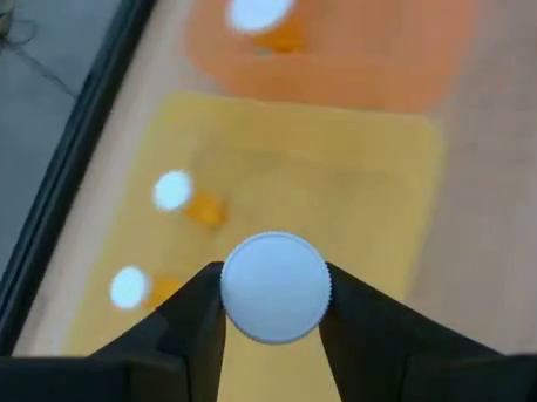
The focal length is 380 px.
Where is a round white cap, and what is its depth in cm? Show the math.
Pixel: (172, 188)
Opposite edges: (172, 171), (172, 210)
Apparent span = 210 - 171 = 39 px
Real span ≈ 2.5 cm
Distance from the camera = focal length * real span / apparent span = 380 * 2.5 / 39 = 24.4 cm
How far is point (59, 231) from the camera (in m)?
0.35
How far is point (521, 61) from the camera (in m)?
0.24
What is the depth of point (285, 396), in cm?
24.0
